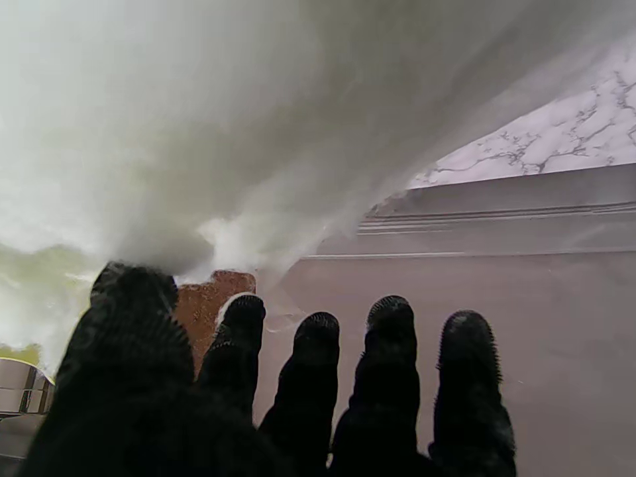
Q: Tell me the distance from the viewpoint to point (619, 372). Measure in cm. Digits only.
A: 42.4
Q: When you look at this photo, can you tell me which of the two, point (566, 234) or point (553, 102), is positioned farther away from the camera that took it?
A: point (566, 234)
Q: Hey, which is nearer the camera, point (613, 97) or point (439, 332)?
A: point (613, 97)
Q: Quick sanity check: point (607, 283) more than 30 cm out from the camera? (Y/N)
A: Y
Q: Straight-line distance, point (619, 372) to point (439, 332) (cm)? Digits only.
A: 19.3
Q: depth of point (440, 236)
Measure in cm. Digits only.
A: 48.8
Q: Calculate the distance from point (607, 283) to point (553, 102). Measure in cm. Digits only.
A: 28.3
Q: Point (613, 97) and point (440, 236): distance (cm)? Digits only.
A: 23.3
